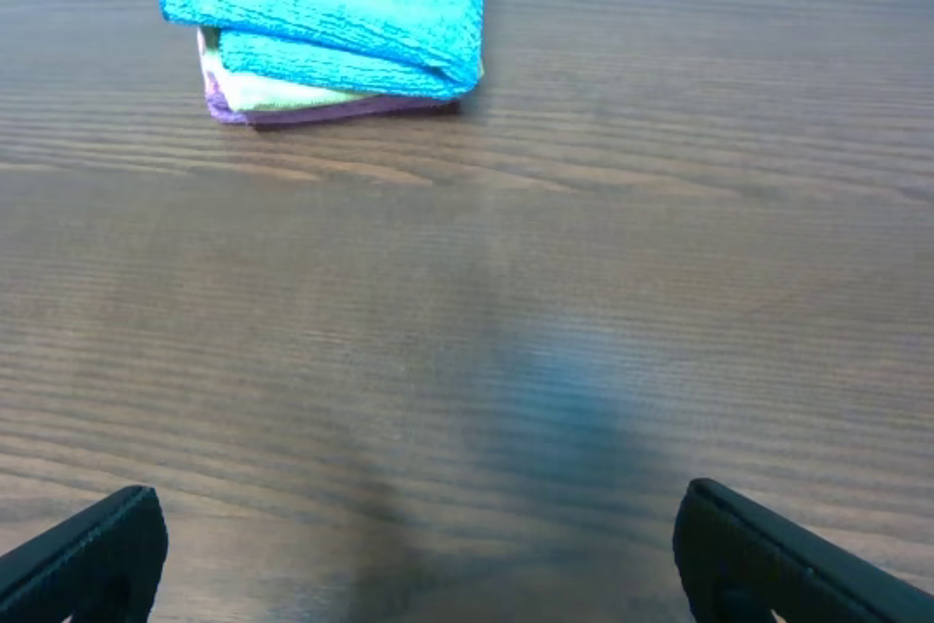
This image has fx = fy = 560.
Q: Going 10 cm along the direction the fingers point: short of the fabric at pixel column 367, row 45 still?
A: yes
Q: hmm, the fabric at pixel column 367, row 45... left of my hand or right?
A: left
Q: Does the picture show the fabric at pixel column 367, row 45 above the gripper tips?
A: yes
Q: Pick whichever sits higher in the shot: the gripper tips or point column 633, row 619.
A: the gripper tips
